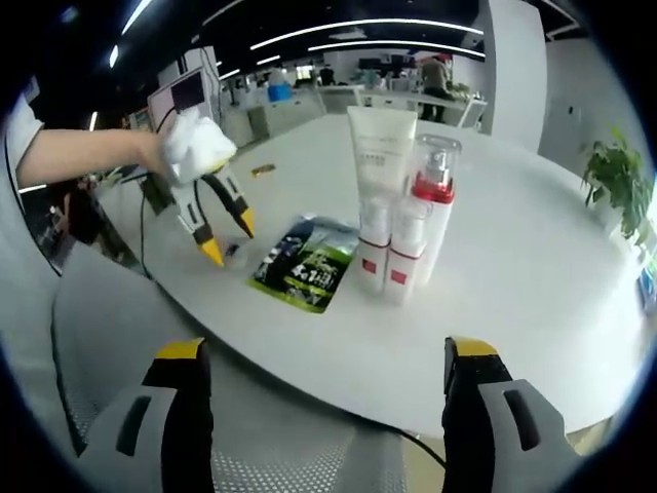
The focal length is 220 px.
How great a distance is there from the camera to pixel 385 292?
8.72 inches

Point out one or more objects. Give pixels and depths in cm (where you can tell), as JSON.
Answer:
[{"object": "pouch", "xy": [303, 265], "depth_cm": 28.8}, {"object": "red pump bottle", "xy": [431, 195], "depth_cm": 16.1}, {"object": "white tube", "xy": [380, 154], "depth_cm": 17.0}, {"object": "potted plant", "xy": [614, 175]}]

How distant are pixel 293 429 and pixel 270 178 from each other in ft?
1.677

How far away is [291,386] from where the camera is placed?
0.182 meters

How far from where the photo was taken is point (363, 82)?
3630mm

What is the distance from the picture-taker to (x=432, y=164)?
0.151 metres

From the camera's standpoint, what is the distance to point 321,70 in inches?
144.47

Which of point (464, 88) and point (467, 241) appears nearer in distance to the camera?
point (467, 241)

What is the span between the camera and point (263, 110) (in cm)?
278.5

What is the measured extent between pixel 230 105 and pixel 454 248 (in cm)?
423.2

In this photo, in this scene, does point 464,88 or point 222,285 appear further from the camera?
point 464,88

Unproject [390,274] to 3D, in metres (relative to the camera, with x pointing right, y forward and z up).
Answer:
(0.061, 0.197, -0.025)

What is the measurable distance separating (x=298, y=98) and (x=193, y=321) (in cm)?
290.8

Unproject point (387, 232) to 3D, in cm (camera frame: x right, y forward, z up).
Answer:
(5.2, 17.5, 1.2)

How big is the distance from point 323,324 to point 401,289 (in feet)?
0.297

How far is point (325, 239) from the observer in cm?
31.8

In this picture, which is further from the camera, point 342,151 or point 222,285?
point 342,151

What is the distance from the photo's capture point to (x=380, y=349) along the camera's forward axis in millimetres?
196
